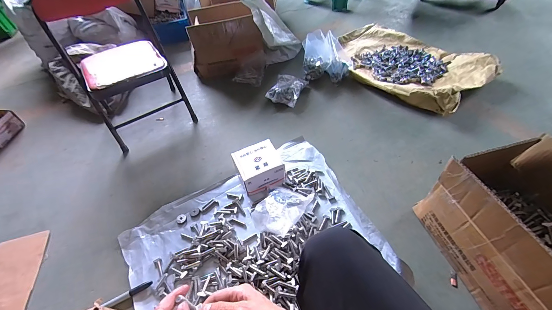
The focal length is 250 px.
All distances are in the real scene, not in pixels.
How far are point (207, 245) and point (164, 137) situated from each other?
565mm

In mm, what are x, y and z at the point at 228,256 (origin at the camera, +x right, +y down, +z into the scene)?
(-133, 285, 701)

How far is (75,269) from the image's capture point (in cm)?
72.1

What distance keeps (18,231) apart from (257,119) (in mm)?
915

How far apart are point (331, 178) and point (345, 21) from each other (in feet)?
4.183

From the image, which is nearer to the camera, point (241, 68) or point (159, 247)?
point (159, 247)

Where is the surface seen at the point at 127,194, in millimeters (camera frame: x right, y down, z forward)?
(-529, 139, 886)

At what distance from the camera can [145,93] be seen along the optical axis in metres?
1.277

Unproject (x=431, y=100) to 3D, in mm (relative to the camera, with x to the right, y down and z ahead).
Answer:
(624, -221, 1003)

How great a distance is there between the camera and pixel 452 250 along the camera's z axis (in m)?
0.620

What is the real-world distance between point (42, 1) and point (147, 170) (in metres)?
0.635

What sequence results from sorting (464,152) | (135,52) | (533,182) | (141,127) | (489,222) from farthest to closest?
(141,127) → (135,52) → (464,152) → (533,182) → (489,222)

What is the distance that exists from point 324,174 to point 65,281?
0.834 m

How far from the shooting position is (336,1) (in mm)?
1723

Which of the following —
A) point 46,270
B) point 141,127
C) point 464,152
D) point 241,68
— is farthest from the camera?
point 241,68

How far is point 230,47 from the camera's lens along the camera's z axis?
123.1cm

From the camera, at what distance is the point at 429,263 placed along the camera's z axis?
0.663 m

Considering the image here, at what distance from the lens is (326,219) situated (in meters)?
0.761

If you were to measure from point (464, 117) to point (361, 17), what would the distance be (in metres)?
1.083

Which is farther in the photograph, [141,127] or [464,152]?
[141,127]

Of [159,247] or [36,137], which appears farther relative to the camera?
[36,137]

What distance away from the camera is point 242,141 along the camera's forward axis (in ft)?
3.357

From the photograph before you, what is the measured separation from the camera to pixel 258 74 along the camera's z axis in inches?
52.22
